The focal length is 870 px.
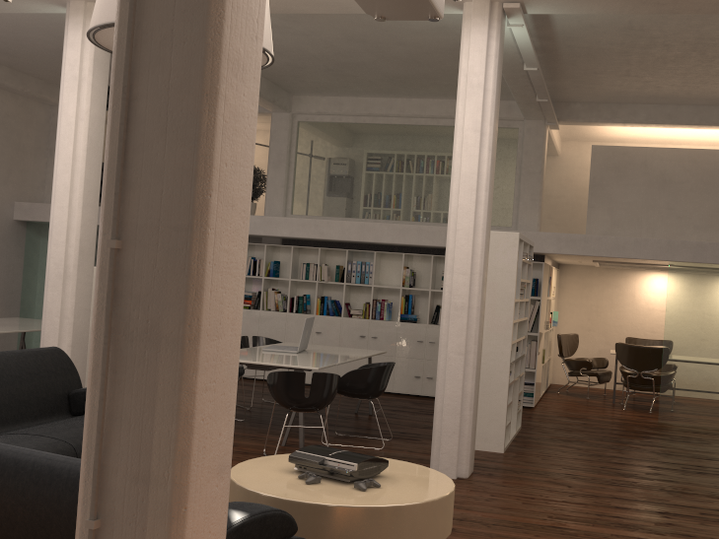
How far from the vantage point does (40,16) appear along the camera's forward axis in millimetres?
12508

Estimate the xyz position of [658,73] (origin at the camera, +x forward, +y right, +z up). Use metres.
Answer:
(12.63, 4.39, 2.89)

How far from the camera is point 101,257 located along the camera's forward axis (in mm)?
3061

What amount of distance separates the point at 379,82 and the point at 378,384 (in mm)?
6293

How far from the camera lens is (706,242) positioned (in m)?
13.5

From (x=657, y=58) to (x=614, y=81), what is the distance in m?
1.47

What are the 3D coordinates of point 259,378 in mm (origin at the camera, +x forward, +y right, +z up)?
(16366, -1839, -2031)

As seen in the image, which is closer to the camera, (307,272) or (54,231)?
(54,231)

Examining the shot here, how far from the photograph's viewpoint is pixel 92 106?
10502 mm

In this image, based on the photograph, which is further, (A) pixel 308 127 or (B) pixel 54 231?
(A) pixel 308 127

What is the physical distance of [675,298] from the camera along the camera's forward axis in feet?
46.0

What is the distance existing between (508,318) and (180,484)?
26.3 feet

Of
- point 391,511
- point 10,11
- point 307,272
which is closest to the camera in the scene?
point 391,511

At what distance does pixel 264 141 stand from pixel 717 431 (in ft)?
40.1

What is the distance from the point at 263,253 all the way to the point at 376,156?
2.78 m

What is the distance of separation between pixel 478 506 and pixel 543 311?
25.6 ft

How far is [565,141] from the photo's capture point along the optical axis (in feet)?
62.1

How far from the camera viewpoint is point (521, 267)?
441 inches

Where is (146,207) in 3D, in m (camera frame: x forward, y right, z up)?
(3.02, -0.72, 0.21)

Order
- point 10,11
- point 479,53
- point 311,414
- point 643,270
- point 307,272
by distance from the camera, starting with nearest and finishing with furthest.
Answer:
point 479,53
point 10,11
point 311,414
point 307,272
point 643,270

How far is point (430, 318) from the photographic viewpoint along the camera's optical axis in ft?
50.3

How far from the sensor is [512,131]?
15.5m

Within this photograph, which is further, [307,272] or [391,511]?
[307,272]
